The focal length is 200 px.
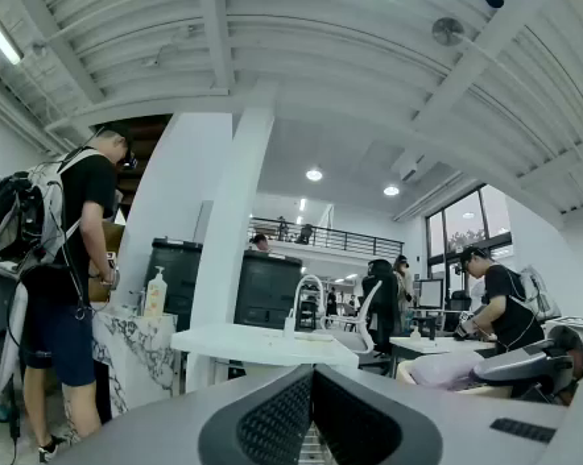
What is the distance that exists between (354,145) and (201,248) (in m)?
4.877

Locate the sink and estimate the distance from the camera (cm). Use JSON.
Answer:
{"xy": [313, 336], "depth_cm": 100.7}

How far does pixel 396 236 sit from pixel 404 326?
19.751 feet

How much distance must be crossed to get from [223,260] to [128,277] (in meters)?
0.967

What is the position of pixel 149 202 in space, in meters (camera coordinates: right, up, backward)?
(-1.316, 0.315, -1.687)

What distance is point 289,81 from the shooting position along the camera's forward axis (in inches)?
71.74

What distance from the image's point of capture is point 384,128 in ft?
5.914

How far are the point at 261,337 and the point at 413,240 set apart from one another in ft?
24.126

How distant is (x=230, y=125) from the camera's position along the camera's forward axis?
3329mm

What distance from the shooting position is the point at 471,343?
94.3 centimetres

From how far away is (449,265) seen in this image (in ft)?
16.304

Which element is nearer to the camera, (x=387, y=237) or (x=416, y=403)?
(x=416, y=403)

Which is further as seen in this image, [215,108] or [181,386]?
[215,108]

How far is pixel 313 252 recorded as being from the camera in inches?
233.85

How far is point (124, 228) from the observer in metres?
1.467

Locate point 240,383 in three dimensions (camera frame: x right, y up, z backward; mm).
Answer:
(-24, -66, -72)

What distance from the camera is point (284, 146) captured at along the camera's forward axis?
5.267m

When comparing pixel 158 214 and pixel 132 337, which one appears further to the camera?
pixel 158 214
